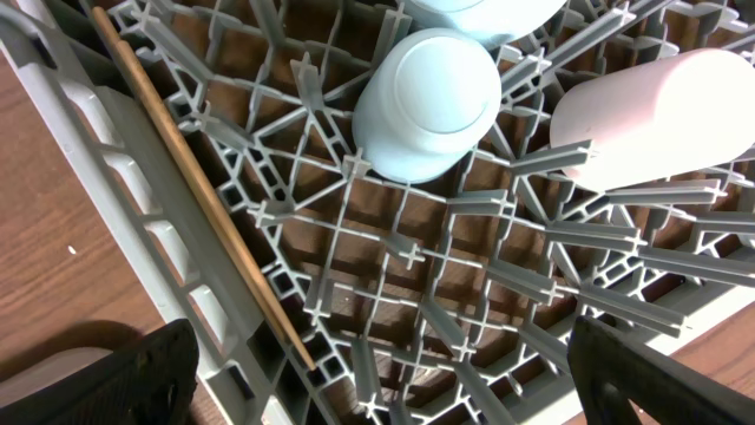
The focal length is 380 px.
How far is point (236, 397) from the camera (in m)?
0.186
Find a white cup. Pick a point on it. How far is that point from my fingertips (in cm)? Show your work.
Where the fingertips would meet: at (373, 351), depth ≈ 9.5 cm
White cup: at (426, 111), depth ≈ 17.0 cm
Forward = object depth - fingertip depth = 17.0 - 9.5 = 7.5 cm
Right of the fingertips ≈ 2.3 cm
Down from the fingertips ≈ -7.9 cm
Straight-line distance = √(forward² + right² + down²) = √(7.5² + 2.3² + (-7.9)²) = 11.1 cm
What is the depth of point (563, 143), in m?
0.248
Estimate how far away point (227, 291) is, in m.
0.223
